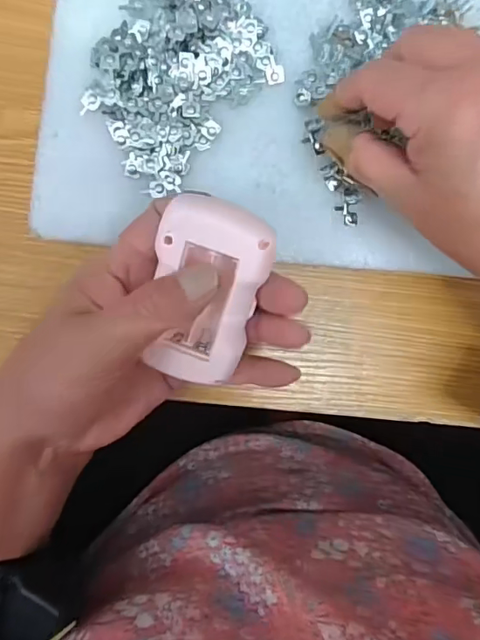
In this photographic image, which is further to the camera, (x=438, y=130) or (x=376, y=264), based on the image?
(x=376, y=264)

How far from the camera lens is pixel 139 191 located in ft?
0.899

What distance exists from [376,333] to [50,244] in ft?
0.658

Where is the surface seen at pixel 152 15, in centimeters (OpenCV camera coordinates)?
(-4.9, -17.0, 25.9)

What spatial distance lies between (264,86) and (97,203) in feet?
0.381

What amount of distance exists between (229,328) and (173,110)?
129 mm

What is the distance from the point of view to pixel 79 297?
0.763ft

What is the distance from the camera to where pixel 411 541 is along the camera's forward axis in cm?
32.5

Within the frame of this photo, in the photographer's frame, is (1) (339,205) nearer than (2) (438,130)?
No

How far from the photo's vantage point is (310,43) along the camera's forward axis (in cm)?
27.6

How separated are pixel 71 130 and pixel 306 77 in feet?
0.450

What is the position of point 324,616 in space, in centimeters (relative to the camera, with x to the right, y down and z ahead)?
(3.8, 13.3, 25.0)

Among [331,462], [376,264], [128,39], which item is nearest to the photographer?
[128,39]

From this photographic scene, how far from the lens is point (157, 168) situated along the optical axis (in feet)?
0.888

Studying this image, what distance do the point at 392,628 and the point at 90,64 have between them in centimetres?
33.0

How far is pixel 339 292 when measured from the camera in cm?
30.7

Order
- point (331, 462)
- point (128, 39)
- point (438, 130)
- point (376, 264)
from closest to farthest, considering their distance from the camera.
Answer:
point (438, 130) < point (128, 39) < point (376, 264) < point (331, 462)

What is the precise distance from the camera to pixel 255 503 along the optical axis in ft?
1.161

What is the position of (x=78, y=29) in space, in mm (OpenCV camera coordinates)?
(-88, -159, 254)

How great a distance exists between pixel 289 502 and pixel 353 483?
0.183ft

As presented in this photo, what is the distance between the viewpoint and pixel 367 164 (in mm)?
238

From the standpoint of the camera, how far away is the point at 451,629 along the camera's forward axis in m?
0.263
